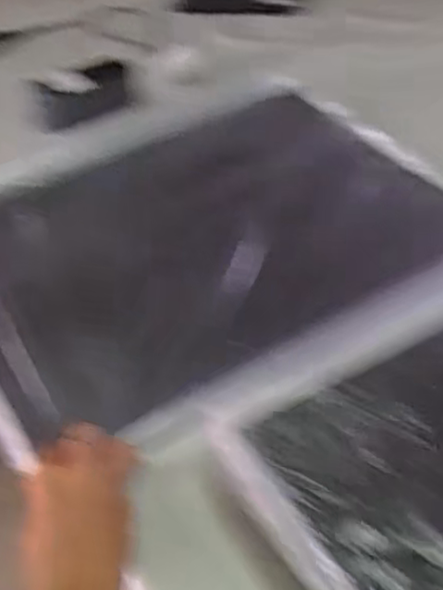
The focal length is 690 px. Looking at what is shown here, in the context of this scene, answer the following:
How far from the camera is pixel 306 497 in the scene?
0.397 meters

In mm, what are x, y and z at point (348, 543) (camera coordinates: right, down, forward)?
(70, 138, 373)

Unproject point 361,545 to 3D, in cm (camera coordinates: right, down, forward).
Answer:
(7.7, 13.8, 37.2)

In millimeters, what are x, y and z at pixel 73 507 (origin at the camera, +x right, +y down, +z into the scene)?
(-91, 131, 414)

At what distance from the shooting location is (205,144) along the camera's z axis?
832 millimetres

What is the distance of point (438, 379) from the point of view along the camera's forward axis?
45.2 cm

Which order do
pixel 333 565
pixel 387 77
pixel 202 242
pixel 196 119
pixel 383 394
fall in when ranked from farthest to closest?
pixel 387 77 > pixel 196 119 > pixel 202 242 > pixel 383 394 > pixel 333 565

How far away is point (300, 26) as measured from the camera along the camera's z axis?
122.3 cm

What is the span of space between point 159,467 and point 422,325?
0.720 feet

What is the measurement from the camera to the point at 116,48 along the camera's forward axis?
108.7 cm

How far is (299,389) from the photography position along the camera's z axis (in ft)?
1.487

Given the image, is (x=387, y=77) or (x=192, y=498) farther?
(x=387, y=77)

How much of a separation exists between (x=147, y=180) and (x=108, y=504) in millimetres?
443

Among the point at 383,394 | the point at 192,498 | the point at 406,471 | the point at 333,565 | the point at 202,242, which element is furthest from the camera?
the point at 202,242

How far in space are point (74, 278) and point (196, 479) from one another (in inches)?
9.26

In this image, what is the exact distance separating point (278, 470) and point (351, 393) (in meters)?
0.075

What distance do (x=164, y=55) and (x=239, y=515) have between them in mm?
778

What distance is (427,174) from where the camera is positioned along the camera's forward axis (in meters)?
0.778

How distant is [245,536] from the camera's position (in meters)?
0.429

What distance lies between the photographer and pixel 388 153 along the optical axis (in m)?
0.780

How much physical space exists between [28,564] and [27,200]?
0.438 m

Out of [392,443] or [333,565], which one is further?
[392,443]

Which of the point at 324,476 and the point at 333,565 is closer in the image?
the point at 333,565
